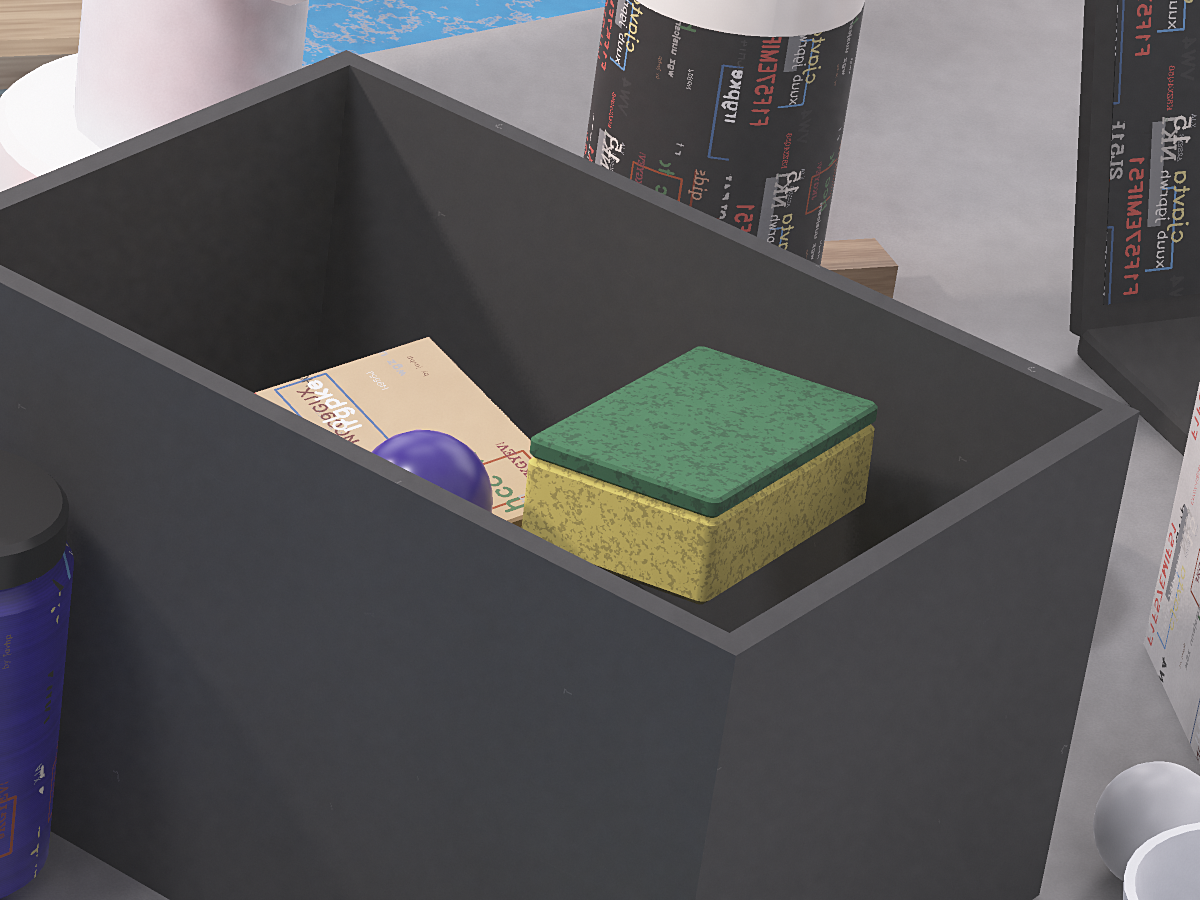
Q1. Could you tell me how far apart the ball at (1143, 809) and point (223, 669) really are, in centimeters? Tell me briefly.
A1. About 29 centimetres.

Q2. Point (62, 45) and the ball at (1143, 809): which of them is farther from the lens? Tell me briefly.
A2. My answer is point (62, 45).

Q3. How far does the sponge at (699, 472) lie from the point of view of this shot, in centimeters? Tell me briefly.
A3. About 138 centimetres from the camera.

Q4. Quick one: depth of point (463, 656), in centimeters? Tell me briefly.
A4. Roughly 134 centimetres.

Q5. Is point (596, 82) or is point (361, 897) the farther one from the camera? Tell me briefly.
A5. Point (596, 82).

Q6. What's the z-distance of point (178, 827) from the camera, in centimeters? Tell me briefly.
A6. Its depth is about 143 centimetres.

Q7. What's the distance from my viewpoint to point (223, 669), in centimeters? Tell me briefly.
A7. Its depth is about 140 centimetres.

